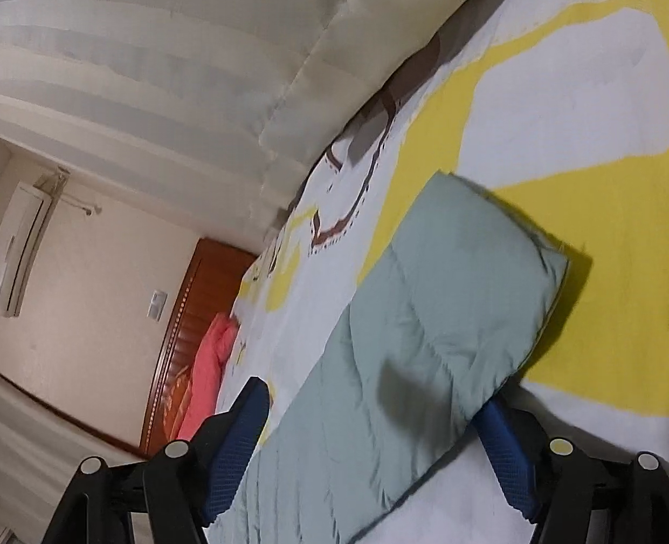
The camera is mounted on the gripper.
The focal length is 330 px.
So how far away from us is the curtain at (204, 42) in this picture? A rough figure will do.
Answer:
26 cm
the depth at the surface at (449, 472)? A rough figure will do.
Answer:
10 cm
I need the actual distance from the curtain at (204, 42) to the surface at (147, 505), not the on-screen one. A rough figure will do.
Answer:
37 cm
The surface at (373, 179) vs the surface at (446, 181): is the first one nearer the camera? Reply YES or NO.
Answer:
NO
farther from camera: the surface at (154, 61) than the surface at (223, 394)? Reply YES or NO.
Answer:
NO
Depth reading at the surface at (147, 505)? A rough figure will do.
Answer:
5 cm
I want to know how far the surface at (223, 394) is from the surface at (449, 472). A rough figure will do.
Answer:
107 cm
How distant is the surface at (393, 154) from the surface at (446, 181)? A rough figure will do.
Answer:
13 cm
